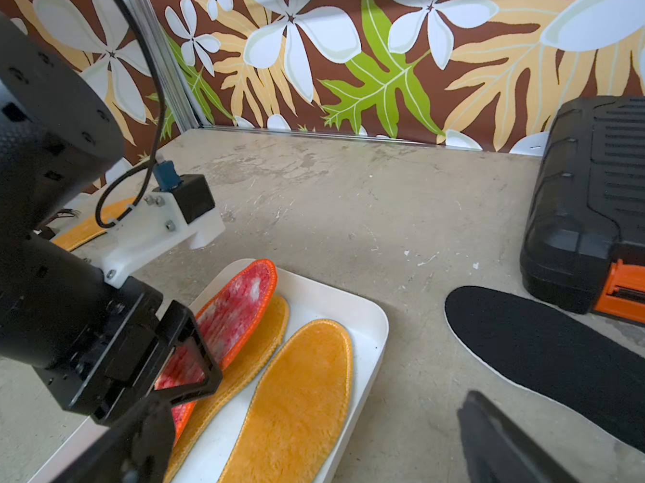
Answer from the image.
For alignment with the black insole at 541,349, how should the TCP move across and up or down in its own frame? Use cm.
right: 18.5, down: 11.2
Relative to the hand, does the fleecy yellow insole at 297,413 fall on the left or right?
left
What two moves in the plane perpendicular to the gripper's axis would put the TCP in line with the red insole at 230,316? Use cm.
left: 7.2, down: 10.7
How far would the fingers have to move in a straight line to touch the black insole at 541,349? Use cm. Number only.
25.3
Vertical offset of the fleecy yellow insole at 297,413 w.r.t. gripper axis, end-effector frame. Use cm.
down: 15.0
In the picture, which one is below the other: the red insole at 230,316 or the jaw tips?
the jaw tips
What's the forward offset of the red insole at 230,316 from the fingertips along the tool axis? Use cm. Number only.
16.1
